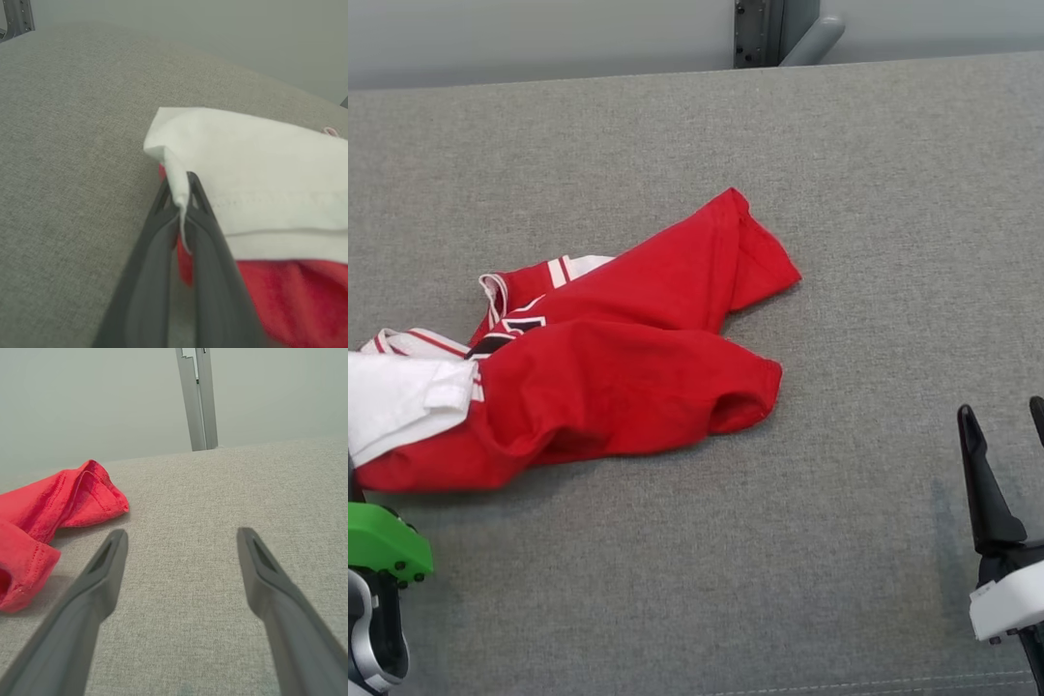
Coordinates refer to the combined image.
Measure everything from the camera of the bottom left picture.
Prompt: Depth reading at point x=263, y=562? Reply in plain English.
Response: Roughly 95mm.

Prompt: Camera-wise, point x=67, y=433 or point x=43, y=528, which is closer? Reply in plain English.
Response: Point x=43, y=528, I think.

Prompt: Can you tell if point x=217, y=466 is closer to the camera than point x=83, y=531? (yes/no)
Response: no

Prompt: Calculate the distance from point x=217, y=466 to point x=263, y=562. Reply in plain English.
Response: approx 271mm

Prompt: Tell me the distance between the camera and point x=144, y=400. Reply in plain English.
Response: Approximately 630mm.

Prompt: Find the distance between point x=272, y=375 and the camera. Reply in plain English.
Response: 565mm.

Prompt: I'm wondering how far point x=83, y=531 is from point x=272, y=375. Reply in plain English.
Response: 522mm or so.

